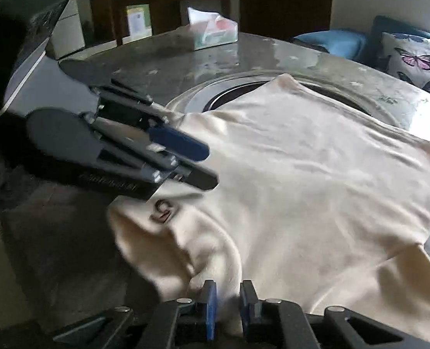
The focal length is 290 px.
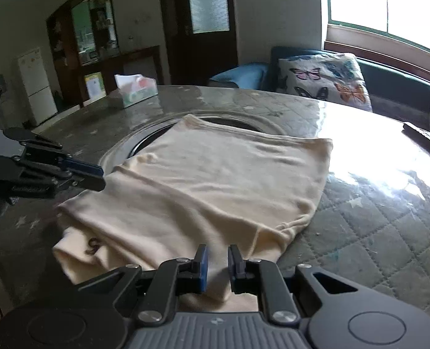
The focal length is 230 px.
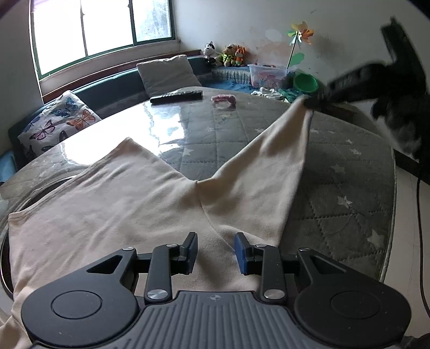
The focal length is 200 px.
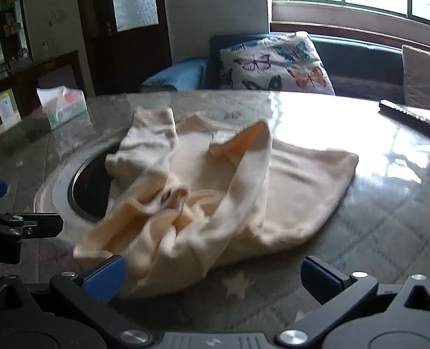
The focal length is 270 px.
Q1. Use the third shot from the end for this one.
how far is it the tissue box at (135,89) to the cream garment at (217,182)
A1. Estimated: 18.5 in.

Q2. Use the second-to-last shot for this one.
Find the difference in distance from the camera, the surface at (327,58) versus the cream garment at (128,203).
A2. It's 43.2 in deeper.

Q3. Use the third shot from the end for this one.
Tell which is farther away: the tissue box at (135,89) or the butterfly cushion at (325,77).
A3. The butterfly cushion lies farther out.

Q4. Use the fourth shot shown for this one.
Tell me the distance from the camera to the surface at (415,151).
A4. Maybe 13.8 in.

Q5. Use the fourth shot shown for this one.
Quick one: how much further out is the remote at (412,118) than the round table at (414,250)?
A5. Something like 9.4 in.

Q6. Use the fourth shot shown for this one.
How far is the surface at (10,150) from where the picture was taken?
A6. Close to 19.5 in.

